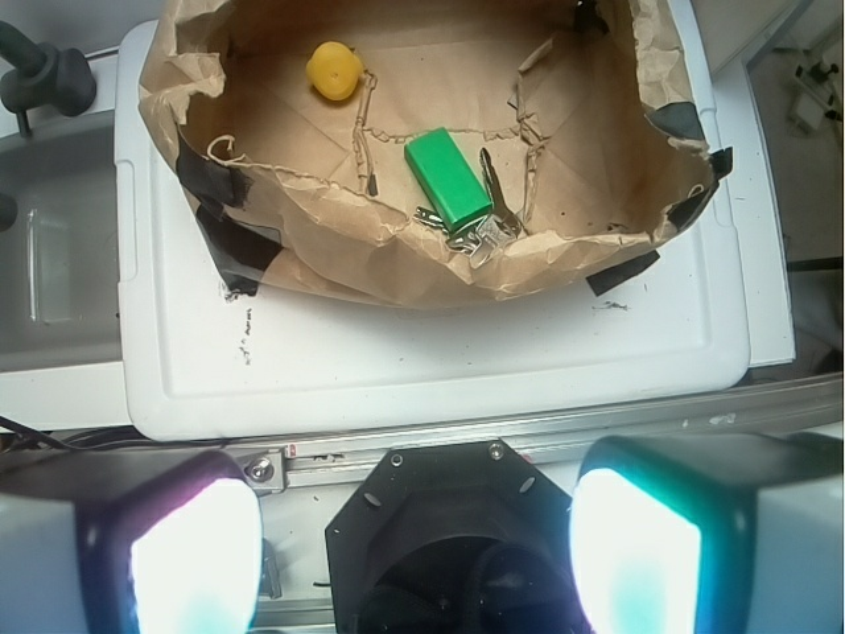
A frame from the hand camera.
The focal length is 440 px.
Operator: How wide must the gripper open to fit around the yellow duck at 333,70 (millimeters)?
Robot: 34 mm.
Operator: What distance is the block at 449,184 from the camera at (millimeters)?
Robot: 267 mm.
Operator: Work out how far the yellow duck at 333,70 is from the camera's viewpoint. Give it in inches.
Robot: 10.6 in.
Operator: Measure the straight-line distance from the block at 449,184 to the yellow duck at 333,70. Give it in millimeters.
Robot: 104 mm.
